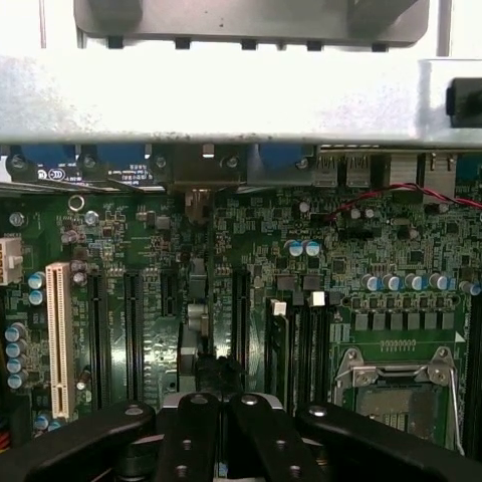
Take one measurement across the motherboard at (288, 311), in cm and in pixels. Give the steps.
Physical size: about 27.3 cm
Endpoints: (5, 300), (469, 319)
Apparent size = sqrt((469 - 5)^2 + (319 - 300)^2) = 464 px
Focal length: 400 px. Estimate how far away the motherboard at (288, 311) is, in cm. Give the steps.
Depth = focal length * physical size / apparent size = 400 * 27.3 / 464 = 23.5 cm
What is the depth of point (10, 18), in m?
0.23
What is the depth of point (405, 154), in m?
0.20
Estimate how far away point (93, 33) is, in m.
0.23
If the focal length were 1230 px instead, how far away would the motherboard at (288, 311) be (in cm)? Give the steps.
Depth = focal length * physical size / apparent size = 1230 * 27.3 / 464 = 72.4 cm
